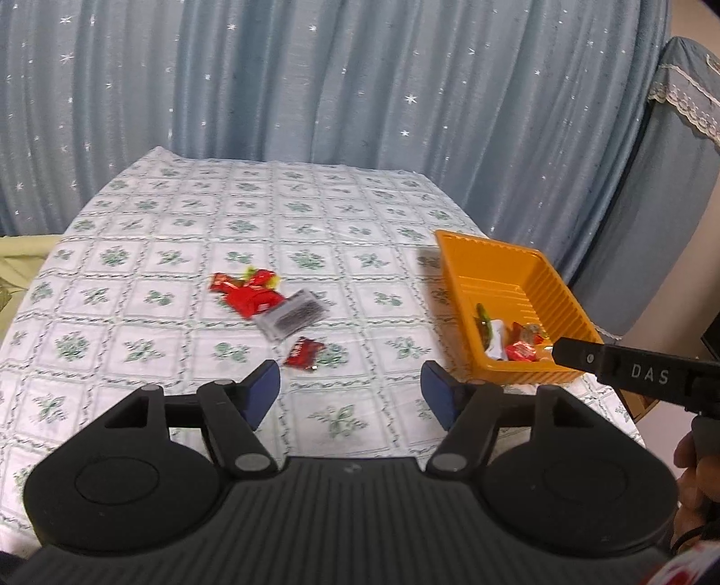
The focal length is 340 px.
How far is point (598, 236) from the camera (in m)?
1.145
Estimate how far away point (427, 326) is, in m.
0.429
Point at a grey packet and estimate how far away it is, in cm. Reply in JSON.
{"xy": [293, 317], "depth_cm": 37.2}
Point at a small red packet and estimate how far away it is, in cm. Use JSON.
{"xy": [305, 352], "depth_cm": 34.4}
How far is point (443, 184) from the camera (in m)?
1.072
